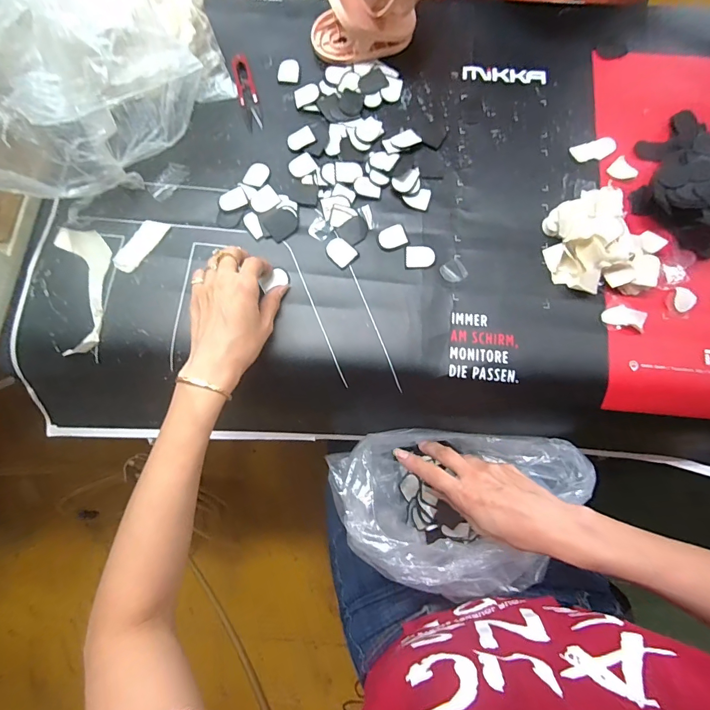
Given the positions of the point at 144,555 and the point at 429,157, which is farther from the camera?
the point at 429,157

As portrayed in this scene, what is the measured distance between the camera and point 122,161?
425mm

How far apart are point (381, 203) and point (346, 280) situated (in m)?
0.099

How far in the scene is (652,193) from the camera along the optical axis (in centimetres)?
42.5

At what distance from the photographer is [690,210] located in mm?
417

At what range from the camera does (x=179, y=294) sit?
16.35 inches

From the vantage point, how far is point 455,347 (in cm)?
41.0

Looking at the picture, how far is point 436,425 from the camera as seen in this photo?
1.559ft

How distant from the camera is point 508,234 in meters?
0.442

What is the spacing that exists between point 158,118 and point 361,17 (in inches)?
10.13

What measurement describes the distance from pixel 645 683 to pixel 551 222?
390 millimetres

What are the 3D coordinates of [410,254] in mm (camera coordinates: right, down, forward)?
(59, -110, 430)

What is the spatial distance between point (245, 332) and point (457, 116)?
0.365 meters

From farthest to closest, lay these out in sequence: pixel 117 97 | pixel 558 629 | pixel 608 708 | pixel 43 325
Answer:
pixel 43 325 → pixel 117 97 → pixel 558 629 → pixel 608 708

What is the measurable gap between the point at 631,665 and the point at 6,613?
1.398 m

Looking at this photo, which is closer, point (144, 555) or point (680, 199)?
point (144, 555)

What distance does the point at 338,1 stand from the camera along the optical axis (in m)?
0.432

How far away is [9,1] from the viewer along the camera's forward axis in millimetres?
338

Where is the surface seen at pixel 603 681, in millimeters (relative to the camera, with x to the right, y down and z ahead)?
(144, 190, 234)

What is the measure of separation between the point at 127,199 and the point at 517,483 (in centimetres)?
51.4

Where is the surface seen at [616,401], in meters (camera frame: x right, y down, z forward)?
(0.263, 0.047, 0.405)

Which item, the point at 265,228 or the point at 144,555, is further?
the point at 265,228

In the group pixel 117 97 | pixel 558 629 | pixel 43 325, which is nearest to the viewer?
pixel 558 629
